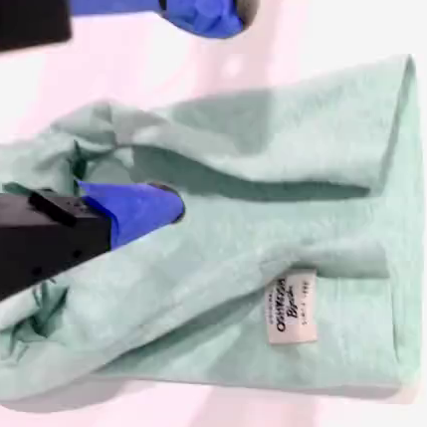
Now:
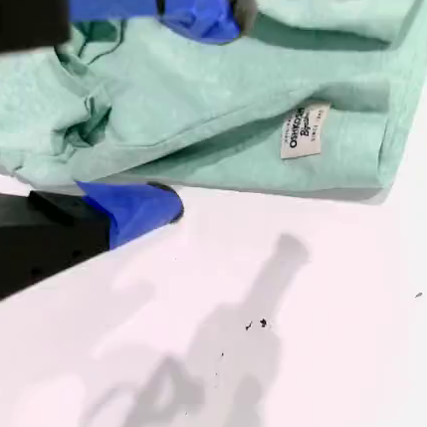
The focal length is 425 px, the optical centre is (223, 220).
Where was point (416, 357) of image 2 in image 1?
out of view
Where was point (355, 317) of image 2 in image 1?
out of view
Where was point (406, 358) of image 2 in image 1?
out of view
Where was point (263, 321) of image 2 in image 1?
out of view
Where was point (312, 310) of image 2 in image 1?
out of view
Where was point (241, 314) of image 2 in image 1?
out of view
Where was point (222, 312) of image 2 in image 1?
out of view
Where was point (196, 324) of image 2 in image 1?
out of view
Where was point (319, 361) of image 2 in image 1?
out of view
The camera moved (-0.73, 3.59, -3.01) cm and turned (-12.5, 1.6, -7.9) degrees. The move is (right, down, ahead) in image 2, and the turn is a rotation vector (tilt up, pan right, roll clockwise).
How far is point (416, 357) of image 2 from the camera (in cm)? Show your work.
Match in image 1: out of view, so can't triangulate
Depth by eye ≈ 15.2 cm
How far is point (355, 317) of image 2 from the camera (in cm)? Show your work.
Match in image 1: out of view, so can't triangulate
Depth by eye ≈ 16.3 cm
